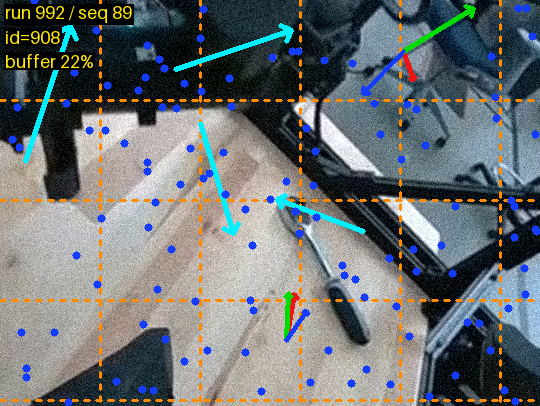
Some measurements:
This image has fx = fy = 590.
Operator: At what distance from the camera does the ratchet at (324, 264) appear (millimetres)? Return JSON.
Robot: {"estimate_mm": 696}
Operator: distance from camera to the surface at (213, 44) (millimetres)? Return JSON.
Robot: {"estimate_mm": 292}
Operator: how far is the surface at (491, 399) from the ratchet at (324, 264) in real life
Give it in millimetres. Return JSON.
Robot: {"estimate_mm": 603}
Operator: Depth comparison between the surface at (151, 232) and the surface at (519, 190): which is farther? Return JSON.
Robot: {"estimate": "surface at (519, 190)"}
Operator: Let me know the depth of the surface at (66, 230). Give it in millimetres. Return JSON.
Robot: {"estimate_mm": 496}
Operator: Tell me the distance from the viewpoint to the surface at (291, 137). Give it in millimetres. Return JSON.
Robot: {"estimate_mm": 810}
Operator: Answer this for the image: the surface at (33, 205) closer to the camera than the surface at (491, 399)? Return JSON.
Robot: {"estimate": false}
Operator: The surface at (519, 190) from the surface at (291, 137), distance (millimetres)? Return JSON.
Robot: {"estimate_mm": 302}
